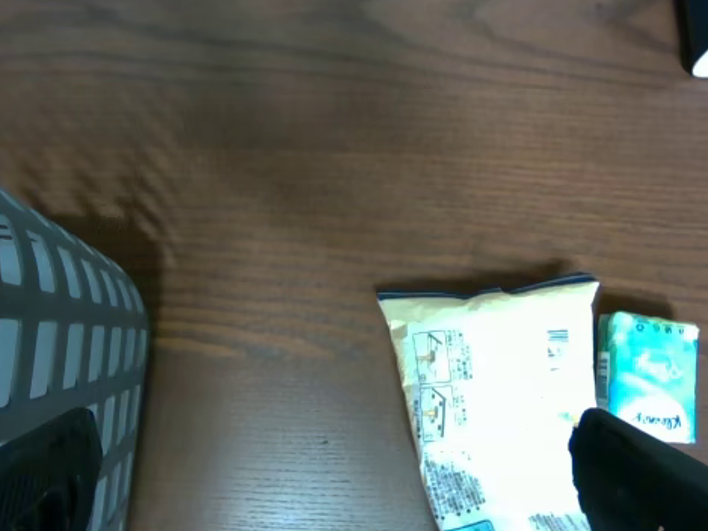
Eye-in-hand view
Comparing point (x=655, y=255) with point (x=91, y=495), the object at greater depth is point (x=655, y=255).
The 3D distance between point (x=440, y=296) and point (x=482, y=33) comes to twenty centimetres.
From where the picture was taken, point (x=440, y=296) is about thirty-two centimetres away.
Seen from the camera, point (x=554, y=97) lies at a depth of thirty-six centimetres.
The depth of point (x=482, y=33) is thirty-six centimetres.
